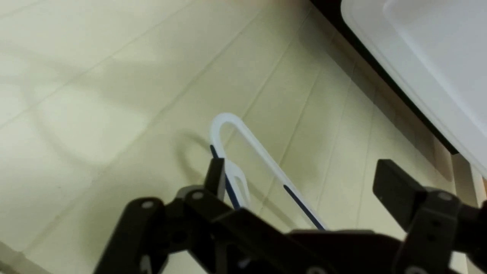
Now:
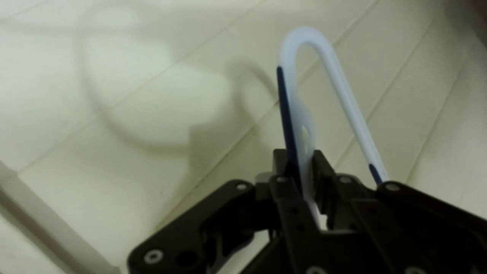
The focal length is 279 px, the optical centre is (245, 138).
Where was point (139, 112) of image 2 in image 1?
[33, 126]
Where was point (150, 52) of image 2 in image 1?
[41, 79]
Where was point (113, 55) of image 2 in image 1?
[4, 83]
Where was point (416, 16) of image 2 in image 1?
[276, 41]
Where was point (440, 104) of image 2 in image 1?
[303, 103]
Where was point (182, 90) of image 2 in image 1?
[73, 106]
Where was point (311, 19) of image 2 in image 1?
[187, 47]
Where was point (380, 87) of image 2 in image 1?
[252, 94]
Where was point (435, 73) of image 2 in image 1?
[297, 81]
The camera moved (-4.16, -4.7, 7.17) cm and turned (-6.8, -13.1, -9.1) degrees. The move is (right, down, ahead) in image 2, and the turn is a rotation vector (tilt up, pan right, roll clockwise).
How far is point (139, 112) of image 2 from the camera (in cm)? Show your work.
In image 1: (33, 126)
Lens distortion: small
Without the rotation = (33, 126) rotated by (6.8, 13.1, 9.1) degrees = (124, 71)
Parallax in y = 71 - 112 = -41 px
Pixels from centre = 71 - 138 = -67 px
Depth = (focal length * move down - pixels from centre * move ahead) / parallax = (279 * (-4.7) - (-67) * 7.17) / (-41) = (-1311.3 - (-480.39)) / (-41) = -830.91 / (-41) = 20.3 cm
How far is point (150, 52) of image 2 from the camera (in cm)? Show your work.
In image 1: (41, 79)
Lens distortion: small
Without the rotation = (41, 79) rotated by (6.8, 13.1, 9.1) degrees = (133, 28)
Parallax in y = 28 - 52 = -24 px
Pixels from centre = 28 - 138 = -110 px
Depth = (focal length * move down - pixels from centre * move ahead) / parallax = (279 * (-4.7) - (-110) * 7.17) / (-24) = (-1311.3 - (-788.7)) / (-24) = -522.6 / (-24) = 21.8 cm
